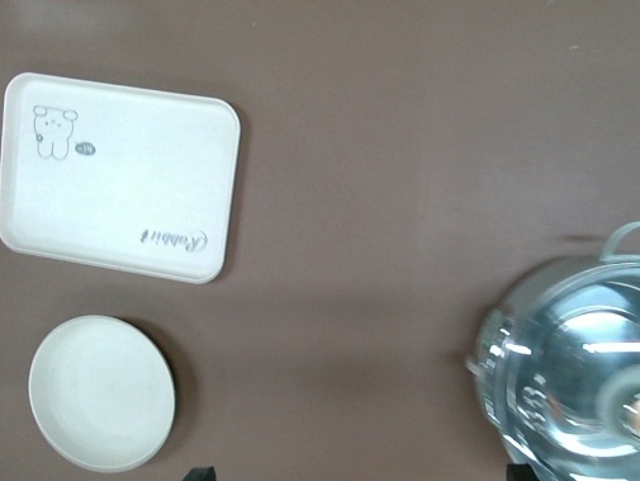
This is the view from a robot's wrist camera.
Operator: I'd like to know the width of the round plate. (in centimetres) Answer in JSON.
Robot: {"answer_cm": 19}
Operator: Could you estimate how far the round plate is from the camera, in centimetres? Answer in JSON.
Robot: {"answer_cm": 62}
Operator: Could you tell me how far apart the round plate @ (102, 392) and the cream tray @ (113, 179) really are, in centimetres? Answer in JSON.
Robot: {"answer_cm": 27}
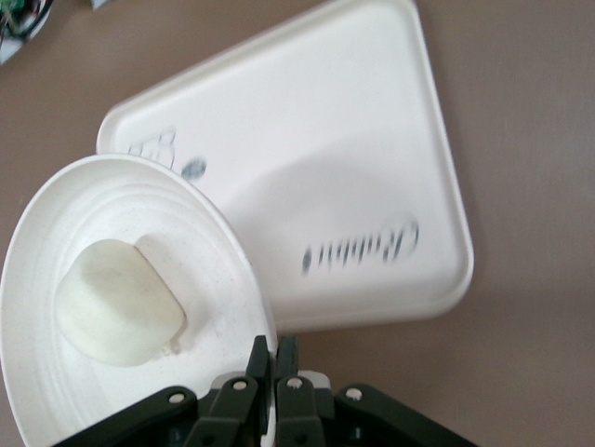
Operator: I'd like to know the width of the bun. (in centimetres) Answer in JSON.
Robot: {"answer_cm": 6}
Operator: Could you estimate how far the bun is from the camera, in centimetres? Answer in JSON.
Robot: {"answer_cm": 17}
Operator: Could you tell me how far apart the tray @ (352, 168) and the bun @ (115, 300) really are, in centimetres? Answer in JSON.
Robot: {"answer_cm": 16}
